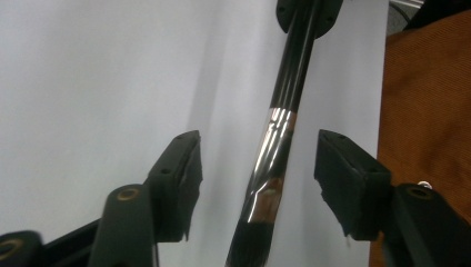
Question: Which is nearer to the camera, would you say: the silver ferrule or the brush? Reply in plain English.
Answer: The silver ferrule is closer.

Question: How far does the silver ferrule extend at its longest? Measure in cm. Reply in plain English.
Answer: Best guess, 4.6 cm.

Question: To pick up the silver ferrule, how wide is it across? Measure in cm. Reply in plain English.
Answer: 1.2 cm wide.

